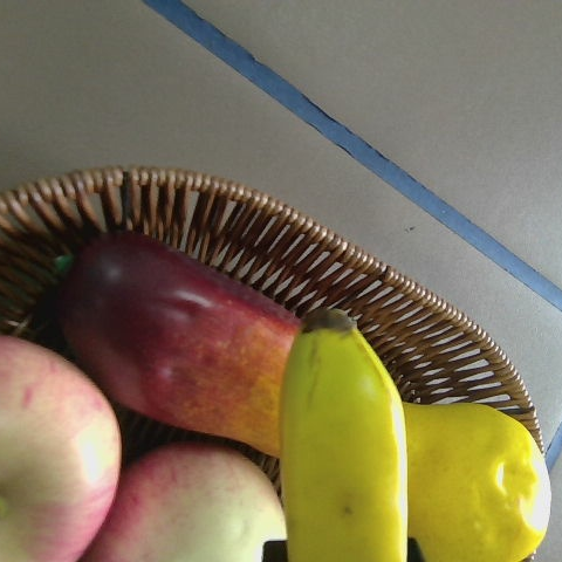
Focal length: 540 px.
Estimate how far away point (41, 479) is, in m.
0.154
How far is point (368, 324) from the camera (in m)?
0.247
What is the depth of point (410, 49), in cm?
26.4
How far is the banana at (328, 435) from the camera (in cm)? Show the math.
Physical size ≈ 2.6 cm
Endpoints: (281, 435), (404, 435)
Apparent size = 404 − 281 = 123 px
Distance = focal length × physical size / apparent size = 540 × 2.6 / 123 = 11.4 cm
